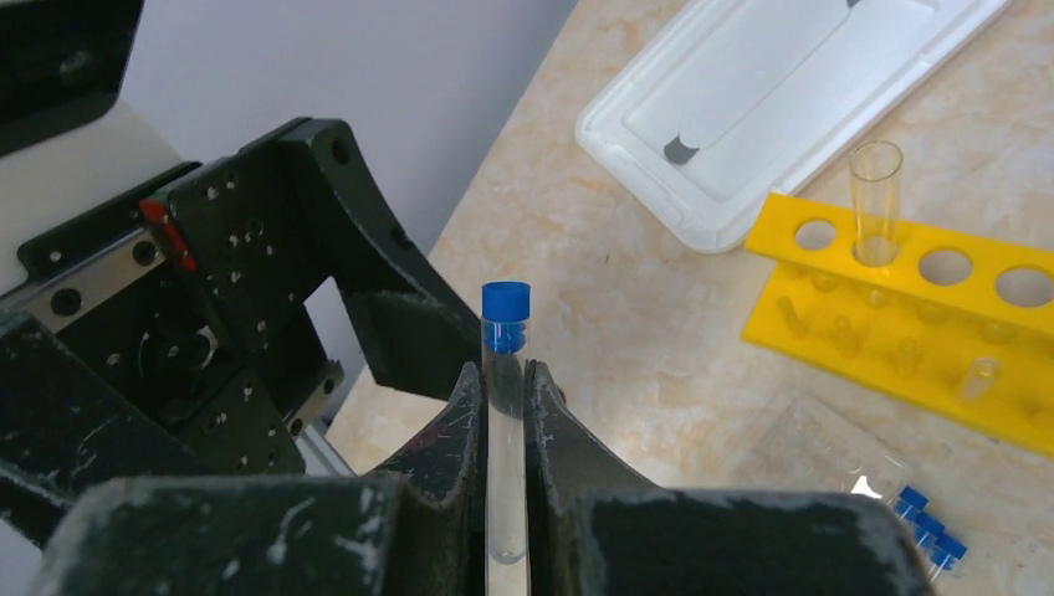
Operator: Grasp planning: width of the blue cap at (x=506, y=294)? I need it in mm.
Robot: Around 12 mm.
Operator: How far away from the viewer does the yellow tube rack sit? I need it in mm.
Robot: Around 320 mm.
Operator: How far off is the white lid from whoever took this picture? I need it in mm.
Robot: Around 453 mm.
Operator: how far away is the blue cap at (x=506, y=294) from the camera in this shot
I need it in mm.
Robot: Around 137 mm.
